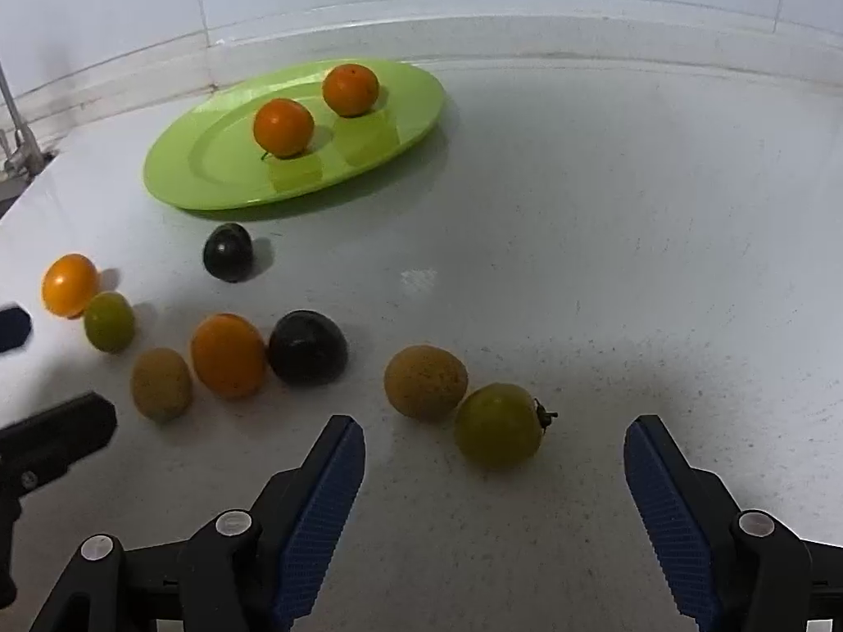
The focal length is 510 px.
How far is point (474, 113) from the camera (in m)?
0.348
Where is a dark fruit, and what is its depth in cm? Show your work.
Position in the image: (306, 346)
Endpoints: (307, 310), (307, 385)
Size in the image = 385 − 310 = 75 px
Actual size ≈ 2.7 cm
Depth = focal length × actual size / size in the image = 510 × 2.7 / 75 = 18.4 cm
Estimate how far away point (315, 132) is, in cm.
32.5
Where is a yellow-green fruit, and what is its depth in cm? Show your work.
Position in the image: (425, 380)
Endpoints: (407, 416), (441, 349)
Size in the image = √((441 − 407)² + (416 − 349)²) = 75 px
Actual size ≈ 2.5 cm
Depth = focal length × actual size / size in the image = 510 × 2.5 / 75 = 17.0 cm
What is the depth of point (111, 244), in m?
0.250
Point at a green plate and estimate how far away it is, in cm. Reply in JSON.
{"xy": [206, 165], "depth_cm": 29.8}
